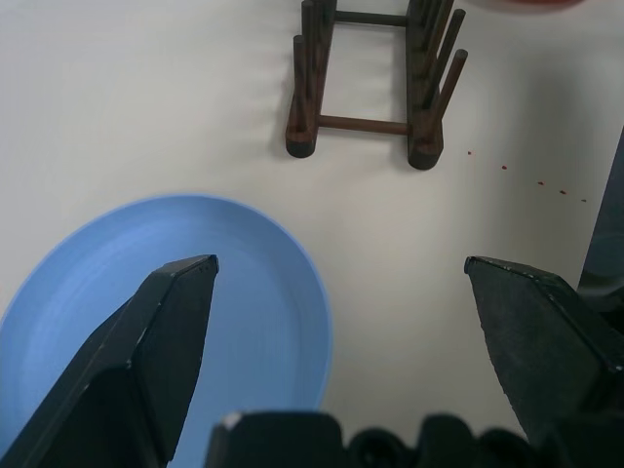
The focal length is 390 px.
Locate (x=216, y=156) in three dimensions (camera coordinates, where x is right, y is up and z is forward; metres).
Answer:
(-0.074, 0.062, 0.301)

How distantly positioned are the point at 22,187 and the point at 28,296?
107 mm

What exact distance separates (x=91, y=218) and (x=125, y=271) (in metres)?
0.057

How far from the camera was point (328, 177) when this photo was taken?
0.953ft

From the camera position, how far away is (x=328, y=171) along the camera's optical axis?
0.963 ft

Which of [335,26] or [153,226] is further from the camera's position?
[335,26]

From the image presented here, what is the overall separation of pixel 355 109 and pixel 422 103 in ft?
0.184

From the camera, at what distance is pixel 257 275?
249 mm

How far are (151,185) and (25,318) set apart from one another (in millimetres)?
118

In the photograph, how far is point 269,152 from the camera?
11.90 inches

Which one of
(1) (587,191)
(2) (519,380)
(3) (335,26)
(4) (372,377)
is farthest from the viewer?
(3) (335,26)

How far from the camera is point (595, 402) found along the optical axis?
0.062 metres

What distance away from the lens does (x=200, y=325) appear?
90 millimetres

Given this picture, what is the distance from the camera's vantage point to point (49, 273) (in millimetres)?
239

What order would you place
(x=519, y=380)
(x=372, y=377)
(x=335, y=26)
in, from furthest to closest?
1. (x=335, y=26)
2. (x=372, y=377)
3. (x=519, y=380)

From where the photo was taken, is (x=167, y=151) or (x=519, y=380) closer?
(x=519, y=380)

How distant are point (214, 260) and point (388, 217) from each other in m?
0.188

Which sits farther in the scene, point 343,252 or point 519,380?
point 343,252

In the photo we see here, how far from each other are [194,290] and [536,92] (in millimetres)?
359

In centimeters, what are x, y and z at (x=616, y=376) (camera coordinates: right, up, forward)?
(4.8, -2.2, 5.9)

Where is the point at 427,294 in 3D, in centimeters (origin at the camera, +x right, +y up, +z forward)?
(7.4, -3.8, 24.7)

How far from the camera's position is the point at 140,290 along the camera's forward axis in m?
0.075

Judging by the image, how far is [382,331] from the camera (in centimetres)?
23.5
